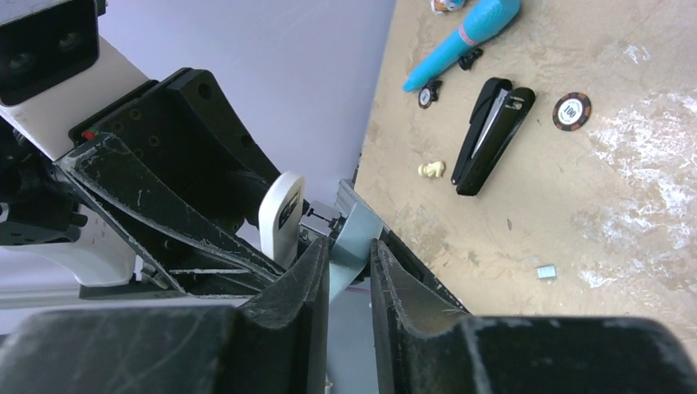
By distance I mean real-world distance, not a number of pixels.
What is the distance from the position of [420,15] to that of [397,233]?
39.2 centimetres

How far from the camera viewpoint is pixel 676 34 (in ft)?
0.96

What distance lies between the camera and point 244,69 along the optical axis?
0.71 m

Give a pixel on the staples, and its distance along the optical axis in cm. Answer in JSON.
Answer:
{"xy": [546, 271], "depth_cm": 39.0}

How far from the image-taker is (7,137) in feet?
0.61

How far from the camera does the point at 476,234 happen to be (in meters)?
0.49

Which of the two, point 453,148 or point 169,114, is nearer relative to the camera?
point 169,114

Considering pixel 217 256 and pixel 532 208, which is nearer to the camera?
pixel 217 256

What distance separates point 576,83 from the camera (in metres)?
0.37

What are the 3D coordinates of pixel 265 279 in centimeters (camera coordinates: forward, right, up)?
(18.1, -4.5, -3.9)

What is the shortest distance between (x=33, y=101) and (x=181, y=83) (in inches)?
2.22

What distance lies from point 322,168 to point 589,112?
60.2 cm

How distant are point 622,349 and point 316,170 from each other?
2.768 ft

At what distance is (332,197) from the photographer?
915 millimetres

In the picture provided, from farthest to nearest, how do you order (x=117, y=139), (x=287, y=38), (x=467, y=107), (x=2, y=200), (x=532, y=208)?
(x=287, y=38)
(x=467, y=107)
(x=532, y=208)
(x=2, y=200)
(x=117, y=139)

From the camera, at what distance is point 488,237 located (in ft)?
1.53

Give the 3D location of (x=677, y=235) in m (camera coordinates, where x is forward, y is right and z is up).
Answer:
(0.287, 0.262, -0.028)

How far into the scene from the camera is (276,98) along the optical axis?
2.468 feet
